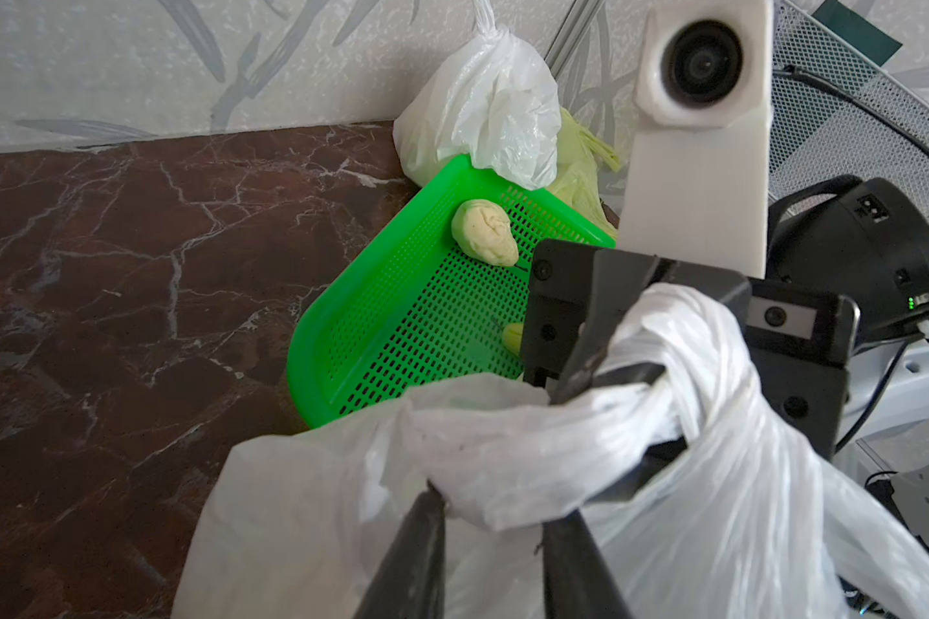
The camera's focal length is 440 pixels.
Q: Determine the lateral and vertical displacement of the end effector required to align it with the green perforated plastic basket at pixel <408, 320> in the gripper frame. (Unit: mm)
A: 87 mm left; 160 mm down
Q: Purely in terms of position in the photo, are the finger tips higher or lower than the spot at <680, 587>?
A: higher
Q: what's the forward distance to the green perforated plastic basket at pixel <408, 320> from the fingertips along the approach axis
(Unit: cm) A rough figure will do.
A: around 31 cm
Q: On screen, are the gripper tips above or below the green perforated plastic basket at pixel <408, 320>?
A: below
